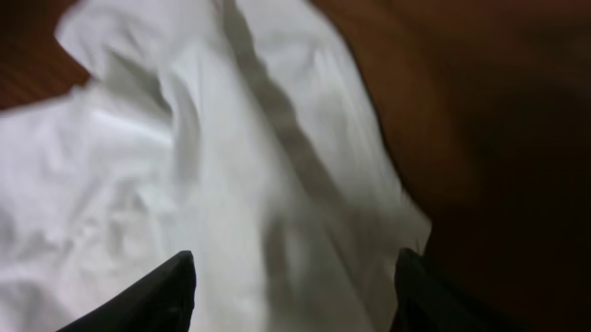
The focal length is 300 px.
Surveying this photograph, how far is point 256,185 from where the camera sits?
18.2cm

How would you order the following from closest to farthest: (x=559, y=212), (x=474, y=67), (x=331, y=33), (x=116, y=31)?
(x=559, y=212) < (x=474, y=67) < (x=331, y=33) < (x=116, y=31)

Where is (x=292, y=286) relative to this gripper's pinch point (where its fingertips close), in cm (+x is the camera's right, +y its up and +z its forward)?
(0.0, -3.1, 6.8)

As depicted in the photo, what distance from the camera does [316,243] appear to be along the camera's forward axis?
6.60 inches

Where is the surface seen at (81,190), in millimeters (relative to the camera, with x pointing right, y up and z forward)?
(-139, -17, 196)

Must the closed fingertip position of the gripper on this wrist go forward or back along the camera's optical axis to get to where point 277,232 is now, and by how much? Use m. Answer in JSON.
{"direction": "forward", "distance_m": 0.077}

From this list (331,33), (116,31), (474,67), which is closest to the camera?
(474,67)

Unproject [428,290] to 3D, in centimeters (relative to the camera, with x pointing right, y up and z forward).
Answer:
(3.3, -3.1, 7.3)

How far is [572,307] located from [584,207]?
0.168ft

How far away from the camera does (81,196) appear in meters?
0.195

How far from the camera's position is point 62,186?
199 mm

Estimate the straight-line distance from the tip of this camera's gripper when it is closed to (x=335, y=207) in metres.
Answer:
0.082

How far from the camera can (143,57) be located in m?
0.224

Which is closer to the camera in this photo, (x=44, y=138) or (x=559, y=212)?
(x=559, y=212)

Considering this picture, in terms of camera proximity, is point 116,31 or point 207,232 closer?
point 207,232

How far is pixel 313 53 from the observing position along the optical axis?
206mm

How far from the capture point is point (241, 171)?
18.6cm

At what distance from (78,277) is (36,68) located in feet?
0.562

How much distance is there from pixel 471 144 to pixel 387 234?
7.3 cm

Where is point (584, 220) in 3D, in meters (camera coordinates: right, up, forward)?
(0.151, -0.029, 0.154)

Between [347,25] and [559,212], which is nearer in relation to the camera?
[559,212]

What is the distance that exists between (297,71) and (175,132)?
0.092m

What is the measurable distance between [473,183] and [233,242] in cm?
14.0

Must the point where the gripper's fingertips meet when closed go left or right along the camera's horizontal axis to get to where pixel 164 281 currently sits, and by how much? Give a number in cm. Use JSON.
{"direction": "left", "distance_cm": 3.1}

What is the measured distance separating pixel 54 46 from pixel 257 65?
0.568ft

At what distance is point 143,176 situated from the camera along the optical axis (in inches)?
7.62

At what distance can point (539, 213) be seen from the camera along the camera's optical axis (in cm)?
15.8
